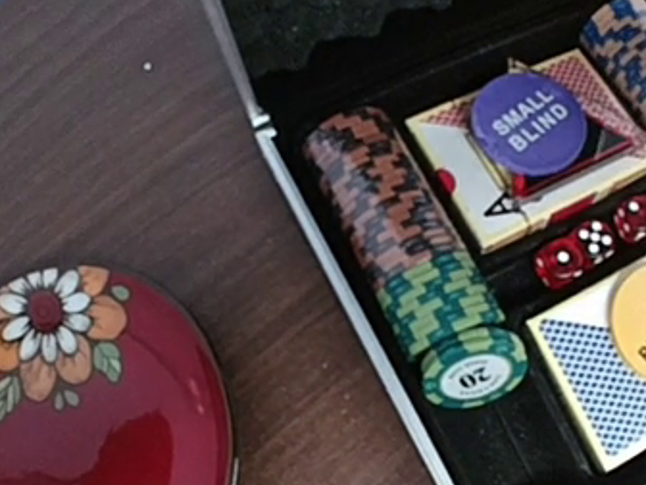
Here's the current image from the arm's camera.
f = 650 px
Q: camera to the spot at pixel 345,216 distance pls
I need it in millimeters. Answer in JSON.
A: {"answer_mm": 244}
Q: From where this photo was taken, how far away is the spot at pixel 322,231 (millimeters)? Answer in JSON.
A: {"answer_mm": 250}
Q: The spot at pixel 237,131 from the spot at pixel 345,216, distance (millimeters)? Answer in JSON.
A: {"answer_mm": 89}
Q: Is the spot at pixel 589,245 located more distant from the camera compared to the spot at pixel 127,249? Answer in JSON.
A: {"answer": false}
